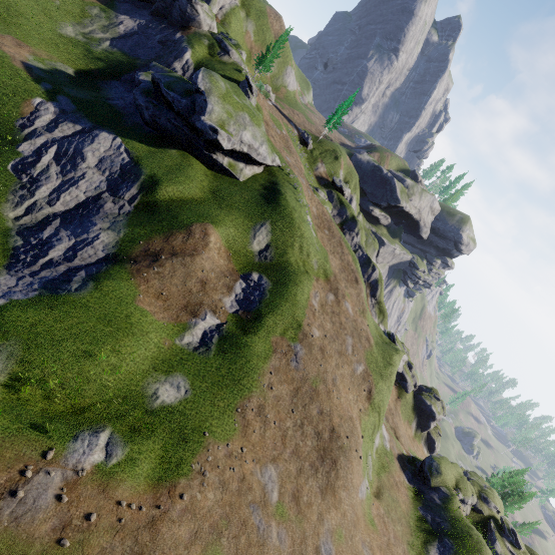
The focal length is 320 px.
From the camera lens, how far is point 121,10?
46.0 metres

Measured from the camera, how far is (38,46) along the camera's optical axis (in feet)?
117

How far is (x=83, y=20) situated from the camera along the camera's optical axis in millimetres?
42458

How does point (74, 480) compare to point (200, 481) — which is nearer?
point (74, 480)

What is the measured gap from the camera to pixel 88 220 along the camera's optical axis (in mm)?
26411

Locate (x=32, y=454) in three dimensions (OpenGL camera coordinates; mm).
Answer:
(-9987, -7213, -12428)

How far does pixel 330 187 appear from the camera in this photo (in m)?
56.6

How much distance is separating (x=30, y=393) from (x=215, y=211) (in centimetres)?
2107

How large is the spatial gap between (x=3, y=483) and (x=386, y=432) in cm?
3615

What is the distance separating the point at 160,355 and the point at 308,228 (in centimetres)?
2247

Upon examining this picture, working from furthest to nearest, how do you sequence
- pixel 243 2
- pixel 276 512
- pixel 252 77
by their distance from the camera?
pixel 243 2 → pixel 252 77 → pixel 276 512

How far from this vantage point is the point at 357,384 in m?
29.5

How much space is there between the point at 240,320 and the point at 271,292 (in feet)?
15.2

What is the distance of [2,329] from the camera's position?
52.2 feet

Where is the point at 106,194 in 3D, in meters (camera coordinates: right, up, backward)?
(-15.21, 7.29, -28.54)

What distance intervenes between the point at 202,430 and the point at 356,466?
1240cm

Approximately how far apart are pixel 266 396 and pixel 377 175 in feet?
201

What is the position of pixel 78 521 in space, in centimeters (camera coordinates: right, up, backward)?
(-766, -939, -1164)

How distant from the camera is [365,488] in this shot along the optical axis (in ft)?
79.1

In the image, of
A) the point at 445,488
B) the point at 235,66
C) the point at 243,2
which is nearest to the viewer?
the point at 445,488

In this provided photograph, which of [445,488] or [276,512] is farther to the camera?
[445,488]

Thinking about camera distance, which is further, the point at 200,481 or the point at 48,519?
the point at 200,481

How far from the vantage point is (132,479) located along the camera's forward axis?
1381 centimetres
